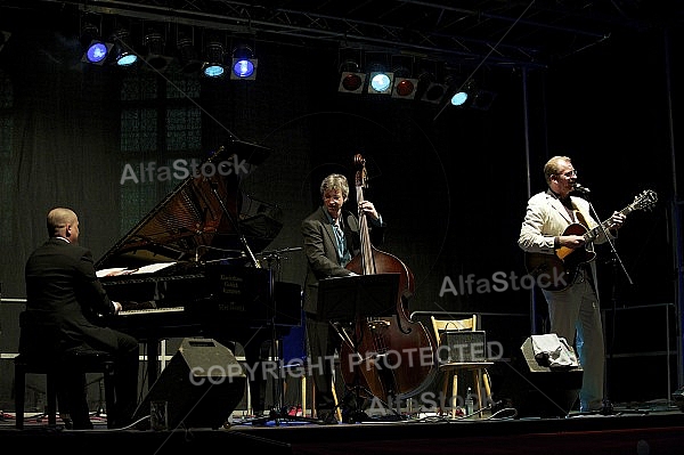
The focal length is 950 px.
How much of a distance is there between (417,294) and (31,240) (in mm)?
3974

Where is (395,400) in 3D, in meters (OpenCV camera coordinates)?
(0.34, 1.12, 6.12)

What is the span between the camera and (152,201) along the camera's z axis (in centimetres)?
916

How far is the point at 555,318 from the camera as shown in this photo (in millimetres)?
6449

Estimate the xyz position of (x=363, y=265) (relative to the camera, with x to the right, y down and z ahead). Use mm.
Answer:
(138, 247, 6234)

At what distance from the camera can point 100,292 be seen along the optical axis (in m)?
5.87

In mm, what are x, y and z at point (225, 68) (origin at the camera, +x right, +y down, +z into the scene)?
(-1113, -1510, 9062)

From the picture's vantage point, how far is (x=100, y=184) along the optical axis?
9000 millimetres

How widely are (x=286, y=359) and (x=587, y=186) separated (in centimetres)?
397

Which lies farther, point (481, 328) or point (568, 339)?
point (481, 328)

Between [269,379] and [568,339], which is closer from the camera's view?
[568,339]

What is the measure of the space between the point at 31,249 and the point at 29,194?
50 cm

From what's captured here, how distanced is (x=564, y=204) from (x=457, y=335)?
160 cm

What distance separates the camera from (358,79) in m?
9.26

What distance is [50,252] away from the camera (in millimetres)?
5836

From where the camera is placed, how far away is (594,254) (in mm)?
6434

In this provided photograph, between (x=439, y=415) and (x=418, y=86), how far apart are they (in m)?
3.75

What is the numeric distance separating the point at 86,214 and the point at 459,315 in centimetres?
403

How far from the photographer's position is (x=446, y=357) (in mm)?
8195

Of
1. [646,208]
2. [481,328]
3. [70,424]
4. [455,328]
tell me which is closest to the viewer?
[70,424]

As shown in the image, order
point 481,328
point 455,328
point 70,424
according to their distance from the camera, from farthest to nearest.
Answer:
point 481,328 → point 455,328 → point 70,424

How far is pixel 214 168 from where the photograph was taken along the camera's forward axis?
647cm

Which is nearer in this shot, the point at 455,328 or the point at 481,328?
the point at 455,328
